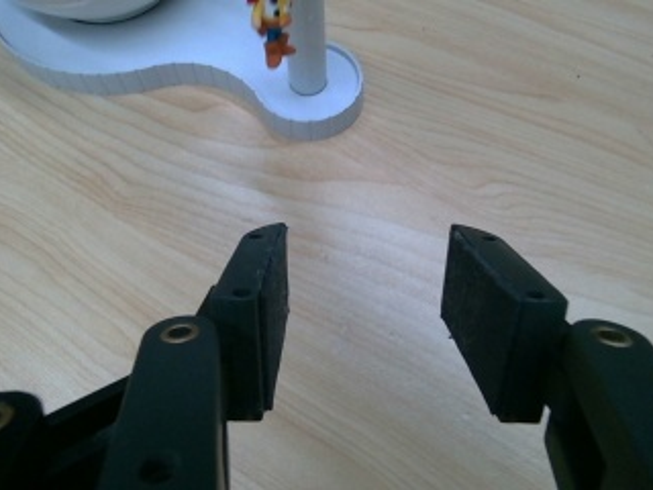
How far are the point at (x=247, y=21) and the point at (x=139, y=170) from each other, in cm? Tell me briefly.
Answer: 10.6 centimetres or so.
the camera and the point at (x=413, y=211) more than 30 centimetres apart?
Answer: No.
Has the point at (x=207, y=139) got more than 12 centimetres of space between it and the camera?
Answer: Yes.
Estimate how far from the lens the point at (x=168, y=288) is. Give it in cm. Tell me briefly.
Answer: About 20.2 centimetres.
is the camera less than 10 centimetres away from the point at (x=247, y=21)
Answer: No.
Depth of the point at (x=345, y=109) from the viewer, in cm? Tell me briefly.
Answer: About 22.7 centimetres.
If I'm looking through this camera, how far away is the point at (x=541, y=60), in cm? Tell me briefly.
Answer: That's 26.1 centimetres.
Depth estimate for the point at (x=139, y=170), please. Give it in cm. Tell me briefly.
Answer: Approximately 22.9 centimetres.
